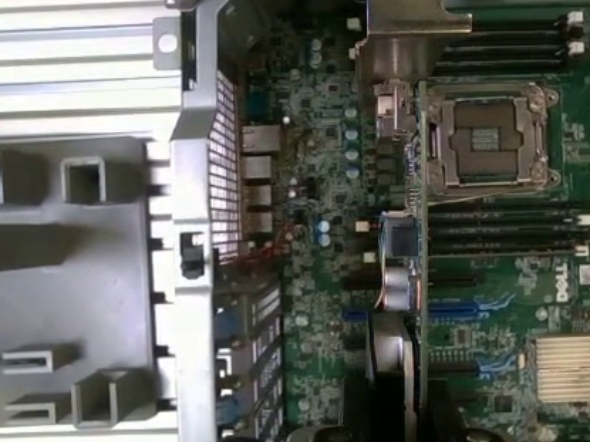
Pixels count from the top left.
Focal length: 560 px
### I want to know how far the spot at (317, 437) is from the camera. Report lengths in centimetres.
11.7

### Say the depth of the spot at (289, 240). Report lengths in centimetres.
38.6

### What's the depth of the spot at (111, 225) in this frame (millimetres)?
423

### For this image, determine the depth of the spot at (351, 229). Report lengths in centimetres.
38.2

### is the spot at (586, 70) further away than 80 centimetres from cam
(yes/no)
no

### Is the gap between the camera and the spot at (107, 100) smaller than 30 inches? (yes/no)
yes

